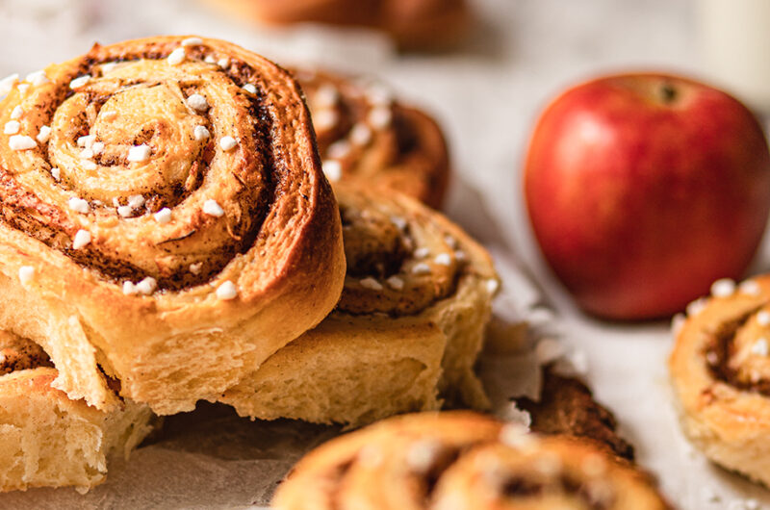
Input: Figure out the length of the round swirl bun located at (461,470). (in inches) Format: JSON
Output: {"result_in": 3.3}
Input: Tell me the distance from the camera to the round swirl bun located at (461,470). (in inches) Format: JSON
Output: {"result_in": 13.2}
